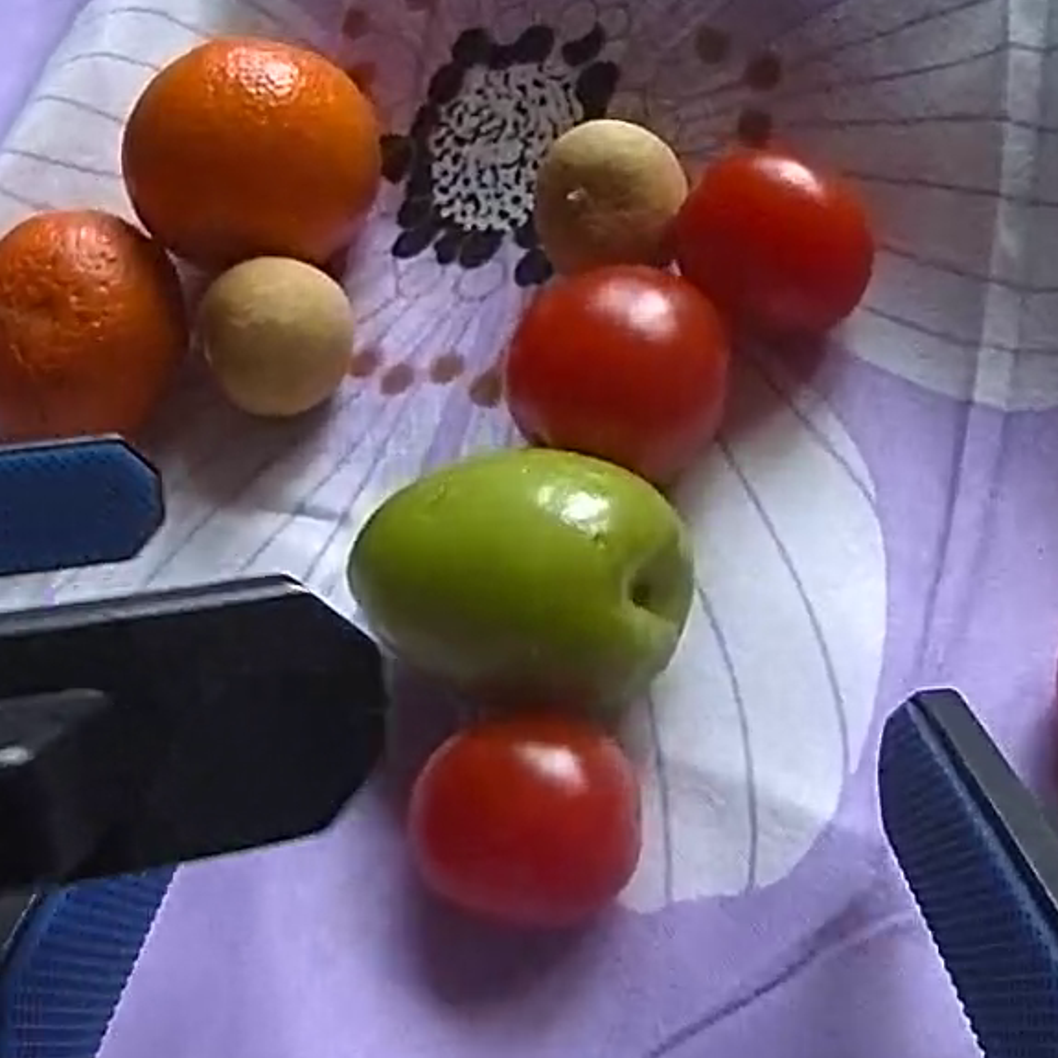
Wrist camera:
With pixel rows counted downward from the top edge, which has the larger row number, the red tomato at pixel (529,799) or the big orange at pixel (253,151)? the red tomato
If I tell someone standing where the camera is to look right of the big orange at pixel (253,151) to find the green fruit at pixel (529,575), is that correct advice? yes
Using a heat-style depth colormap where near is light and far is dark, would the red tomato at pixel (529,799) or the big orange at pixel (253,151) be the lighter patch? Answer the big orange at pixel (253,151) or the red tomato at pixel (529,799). the red tomato
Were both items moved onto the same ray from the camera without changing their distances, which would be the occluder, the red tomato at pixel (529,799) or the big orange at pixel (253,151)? the red tomato
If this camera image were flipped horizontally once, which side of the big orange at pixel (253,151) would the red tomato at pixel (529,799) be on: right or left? left
